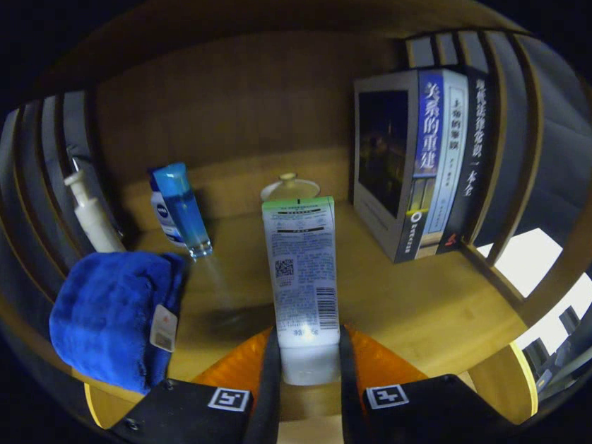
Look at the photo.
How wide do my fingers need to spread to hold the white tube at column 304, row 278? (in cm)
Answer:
3.4
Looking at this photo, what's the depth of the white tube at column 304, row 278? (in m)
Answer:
0.121
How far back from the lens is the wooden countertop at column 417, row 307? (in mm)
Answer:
223
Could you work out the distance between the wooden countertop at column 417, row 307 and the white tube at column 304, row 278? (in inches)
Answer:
6.7
